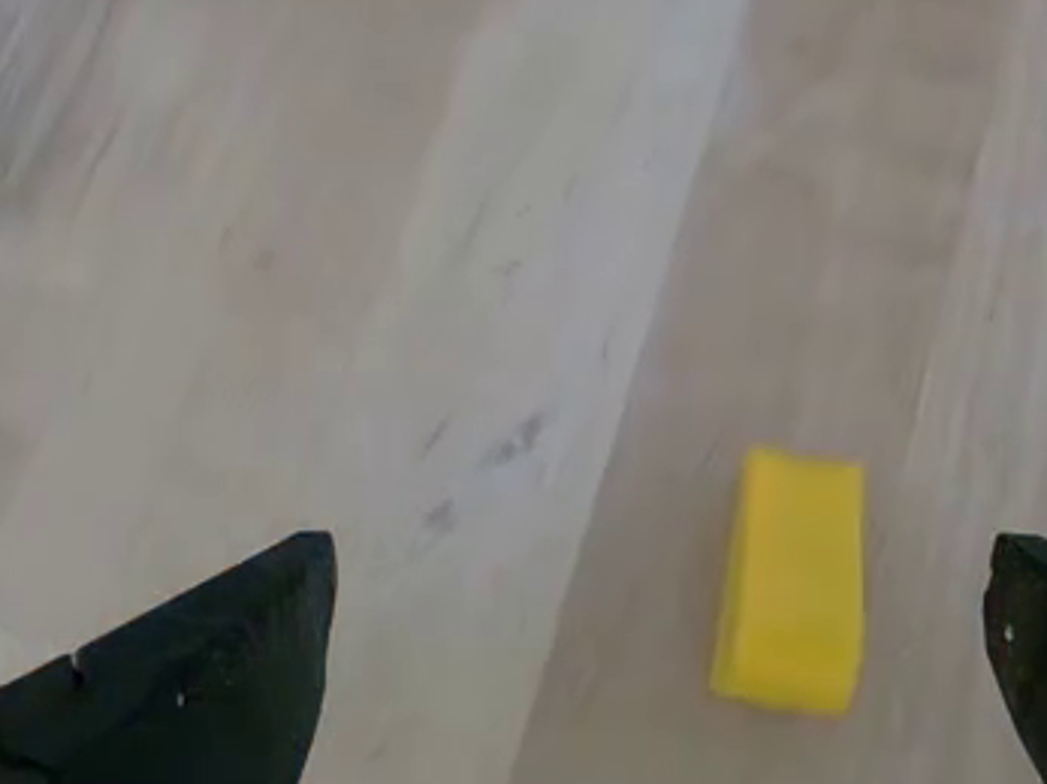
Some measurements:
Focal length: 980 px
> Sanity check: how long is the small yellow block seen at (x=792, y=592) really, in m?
Approximately 0.036 metres.
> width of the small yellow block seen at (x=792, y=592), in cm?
I'd say 1.9 centimetres.
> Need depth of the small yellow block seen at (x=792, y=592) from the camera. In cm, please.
Maybe 13.9 centimetres.
